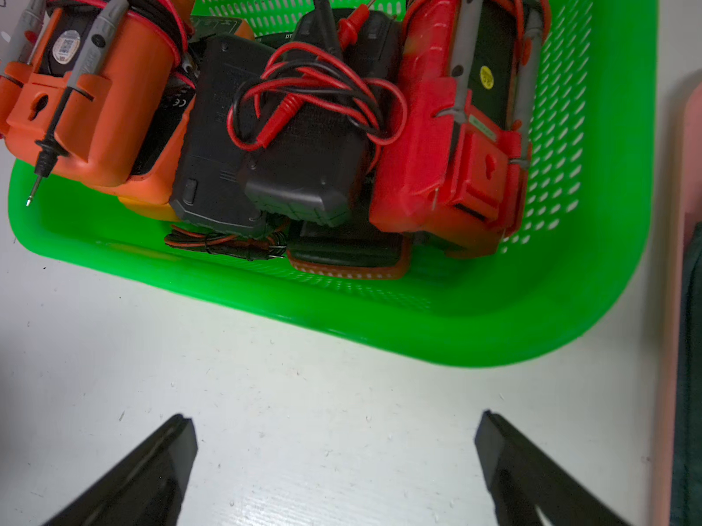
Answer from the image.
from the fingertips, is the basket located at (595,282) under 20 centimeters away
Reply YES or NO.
YES

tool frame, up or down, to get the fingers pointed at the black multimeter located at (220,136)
up

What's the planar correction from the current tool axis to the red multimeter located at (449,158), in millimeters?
right by 53 millimeters, up by 66 millimeters

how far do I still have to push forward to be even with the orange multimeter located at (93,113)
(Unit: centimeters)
around 11.7 centimeters

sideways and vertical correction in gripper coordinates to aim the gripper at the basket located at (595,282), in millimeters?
right by 92 millimeters, up by 35 millimeters

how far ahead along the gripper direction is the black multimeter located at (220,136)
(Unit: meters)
around 0.135 meters

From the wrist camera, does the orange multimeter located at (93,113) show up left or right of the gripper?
left

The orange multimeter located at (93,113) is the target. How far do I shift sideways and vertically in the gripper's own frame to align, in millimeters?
left by 135 millimeters, up by 83 millimeters

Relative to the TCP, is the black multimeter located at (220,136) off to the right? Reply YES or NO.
NO

